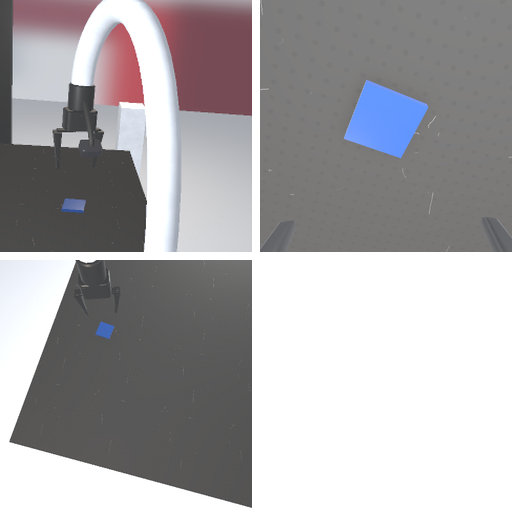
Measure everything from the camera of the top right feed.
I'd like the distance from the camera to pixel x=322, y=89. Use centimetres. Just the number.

20.7

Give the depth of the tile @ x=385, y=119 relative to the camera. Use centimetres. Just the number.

21.3

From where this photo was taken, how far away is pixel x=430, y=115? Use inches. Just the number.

8.7

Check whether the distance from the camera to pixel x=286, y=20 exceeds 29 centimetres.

No

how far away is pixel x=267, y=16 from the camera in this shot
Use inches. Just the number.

7.1

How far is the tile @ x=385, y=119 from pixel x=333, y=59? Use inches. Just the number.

2.7

